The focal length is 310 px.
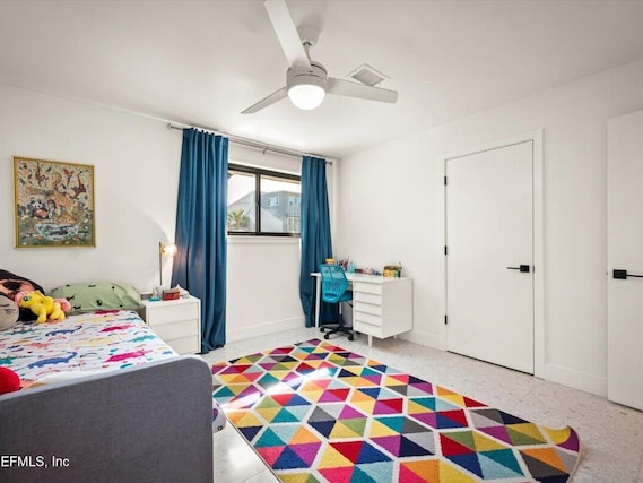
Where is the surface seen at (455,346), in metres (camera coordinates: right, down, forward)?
(1.43, 1.12, 3.42)

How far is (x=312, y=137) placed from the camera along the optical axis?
3.76m

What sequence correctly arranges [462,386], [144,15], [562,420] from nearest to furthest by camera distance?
[144,15]
[562,420]
[462,386]

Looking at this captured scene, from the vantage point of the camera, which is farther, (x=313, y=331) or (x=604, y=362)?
(x=313, y=331)

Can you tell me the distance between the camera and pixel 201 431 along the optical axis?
115cm

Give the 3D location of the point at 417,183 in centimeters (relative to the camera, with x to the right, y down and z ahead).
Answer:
(113, -68, 377)

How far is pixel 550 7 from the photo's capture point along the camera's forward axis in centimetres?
181

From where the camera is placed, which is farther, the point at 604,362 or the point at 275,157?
the point at 275,157

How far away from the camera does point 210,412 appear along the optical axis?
1.18 m

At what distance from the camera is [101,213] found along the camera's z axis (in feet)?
9.24

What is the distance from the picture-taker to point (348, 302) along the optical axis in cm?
431

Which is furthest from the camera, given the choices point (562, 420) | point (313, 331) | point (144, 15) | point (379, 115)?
point (313, 331)

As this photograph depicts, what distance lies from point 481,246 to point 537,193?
26.0 inches

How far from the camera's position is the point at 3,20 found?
1.73 meters

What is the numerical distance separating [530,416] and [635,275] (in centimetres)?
125

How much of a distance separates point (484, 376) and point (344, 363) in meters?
1.25

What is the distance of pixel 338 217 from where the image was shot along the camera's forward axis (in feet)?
15.7

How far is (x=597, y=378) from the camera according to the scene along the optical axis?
2537 millimetres

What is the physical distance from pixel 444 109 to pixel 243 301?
120 inches

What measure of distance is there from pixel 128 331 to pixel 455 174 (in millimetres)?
3329

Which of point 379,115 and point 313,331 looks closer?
point 379,115

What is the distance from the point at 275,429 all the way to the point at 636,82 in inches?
139

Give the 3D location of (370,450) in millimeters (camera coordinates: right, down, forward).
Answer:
(273, 1200, 1811)
